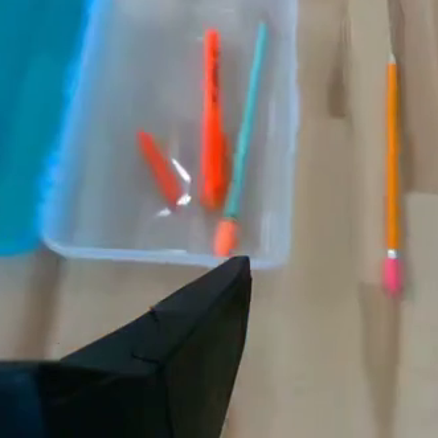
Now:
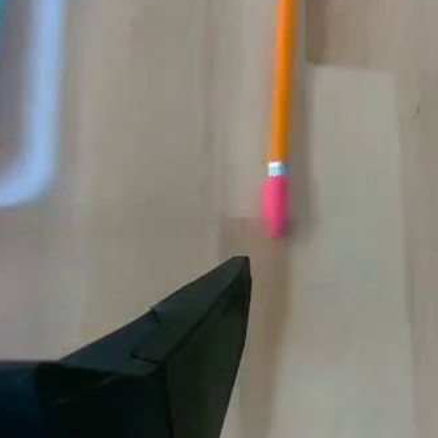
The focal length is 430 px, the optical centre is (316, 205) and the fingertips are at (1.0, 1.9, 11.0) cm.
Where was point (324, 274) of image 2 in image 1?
[422, 321]
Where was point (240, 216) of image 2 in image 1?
[371, 282]
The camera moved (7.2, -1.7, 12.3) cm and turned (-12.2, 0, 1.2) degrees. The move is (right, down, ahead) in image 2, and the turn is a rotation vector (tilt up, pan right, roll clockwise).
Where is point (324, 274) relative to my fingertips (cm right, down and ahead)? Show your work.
Same point in image 1: (422, 321)
Lens distortion: small
Corrected for the turn = (422, 321) rotated by (12.2, 0, -1.2) degrees = (420, 225)
Parallax in x = 420 - 324 = 96 px
Pixels from centre = 420 - 316 = 104 px
Depth = (focal length * move right - pixels from centre * move ahead) / parallax = (430 * 7.2 - 104 * 12.3) / 96 = (3096 - 1279.2) / 96 = 1816.8 / 96 = 18.9 cm
Right of the camera = (x - centre x) * depth / focal length = (324 - 316) * 18.9 / 430 = 0.4 cm
Down from the camera = (y - centre y) * depth / focal length = (274 - 205) * 18.9 / 430 = 3.0 cm
From the fingertips = (right, down, depth) - fingertips = (0.4, 3.0, 18.9) - (1.0, 1.9, 11.0) = (-0.6, 1.1, 7.9) cm
If I closed now, would that point be between the fingertips? no
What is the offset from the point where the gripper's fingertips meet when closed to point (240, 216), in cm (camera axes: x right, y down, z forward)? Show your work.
Same point in image 1: (371, 282)
Lens distortion: small
Corrected for the turn = (371, 282) rotated by (12.2, 0, -1.2) degrees = (371, 188)
Parallax in x = 371 - 240 = 131 px
Pixels from centre = 371 - 316 = 55 px
Depth = (focal length * move right - pixels from centre * move ahead) / parallax = (430 * 7.2 - 55 * 12.3) / 131 = (3096 - 676.5) / 131 = 2419.5 / 131 = 18.5 cm
Right of the camera = (x - centre x) * depth / focal length = (240 - 316) * 18.5 / 430 = -3.3 cm
Down from the camera = (y - centre y) * depth / focal length = (216 - 205) * 18.5 / 430 = 0.5 cm
From the fingertips = (right, down, depth) - fingertips = (-3.3, 0.5, 18.5) - (1.0, 1.9, 11.0) = (-4.3, -1.4, 7.5) cm
If I closed now, would that point be between the fingertips? no
